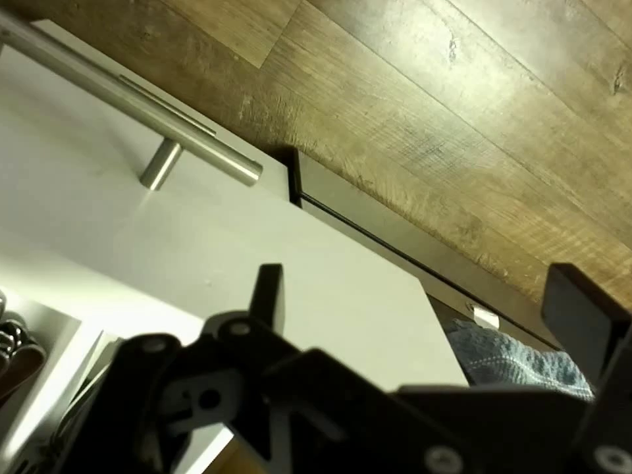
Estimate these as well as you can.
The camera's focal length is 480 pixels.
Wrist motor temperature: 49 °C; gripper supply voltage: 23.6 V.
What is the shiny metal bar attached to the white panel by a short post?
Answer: It is a handle on the front of a drawer or cabinet.
Report the depth value at pixel (455, 284). In centimeters, please. Round it.
Answer: Close to 94 cm.
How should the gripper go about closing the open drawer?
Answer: Push gently and evenly on the drawer's front panel until it is shut, keeping the fingers clear of the gap.
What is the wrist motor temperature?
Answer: 49 °C
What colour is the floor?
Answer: The floor is brown.
